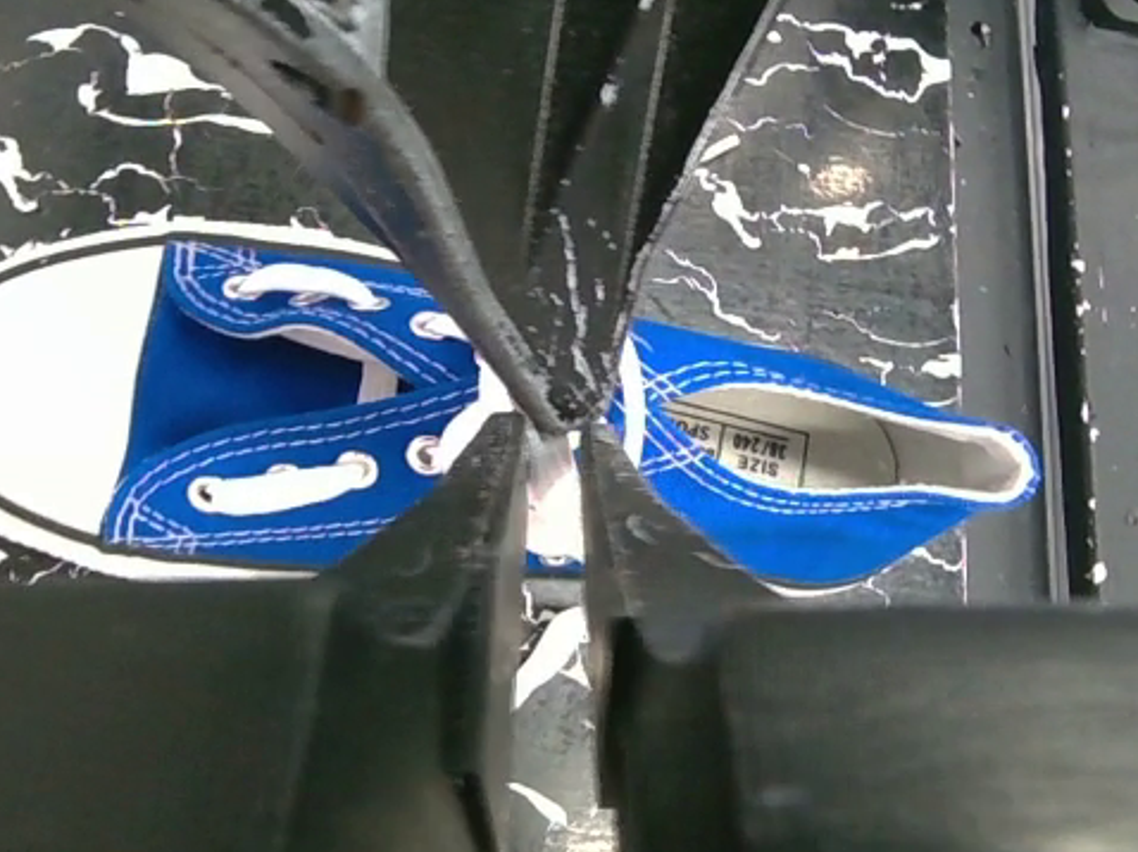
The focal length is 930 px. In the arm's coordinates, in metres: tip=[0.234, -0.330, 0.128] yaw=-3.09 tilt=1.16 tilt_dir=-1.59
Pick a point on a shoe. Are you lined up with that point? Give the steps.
Shoe: pixel (163, 401)
Going straight down, the gripper lands at: (558, 445)
Gap right in the picture ≈ -0.078 m
Gap up in the picture ≈ 0.018 m
Picture right, in the arm's axes = (cos(yaw), sin(yaw)) = (cos(-3.09), sin(-3.09)) = (-0.999, -0.052)
Picture up, in the arm's axes = (-sin(yaw), cos(yaw)) = (0.052, -0.999)
Move = gap right × picture right + gap up × picture up = -0.078 × (-0.999, -0.052) + 0.018 × (0.052, -0.999) = (0.079, -0.014) m
Target = tip + move = (0.234, -0.330) + (0.079, -0.014) = (0.313, -0.344) m
Distance to move = √(0.079² + (-0.014)²) = 0.080 m
Lined up (within 0.02 m)? 0.080 ≥ 0.02, so no
